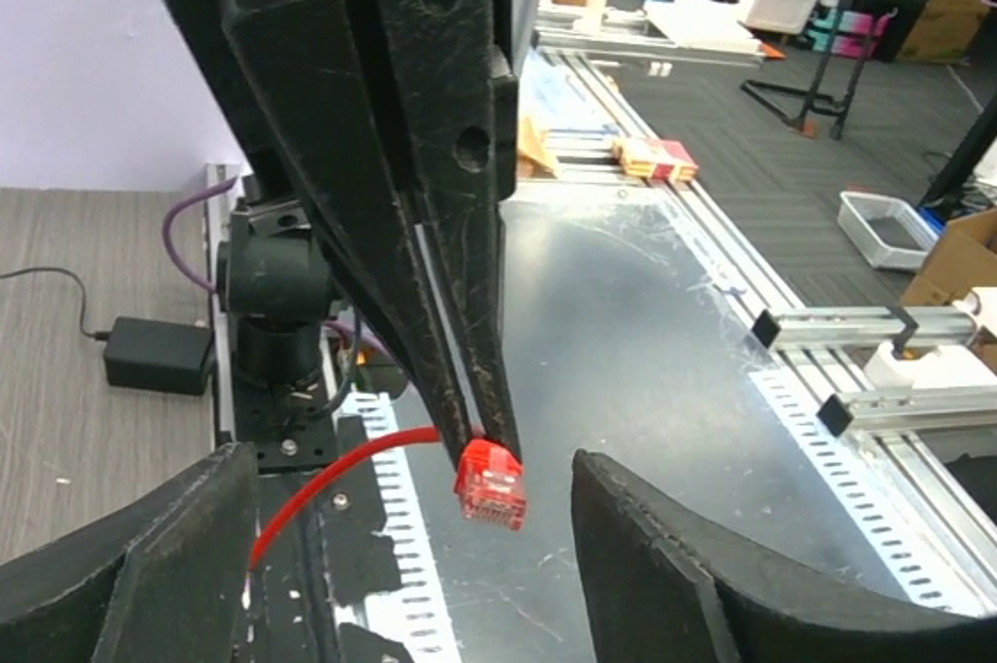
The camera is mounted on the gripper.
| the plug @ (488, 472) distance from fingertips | 1.9 cm |
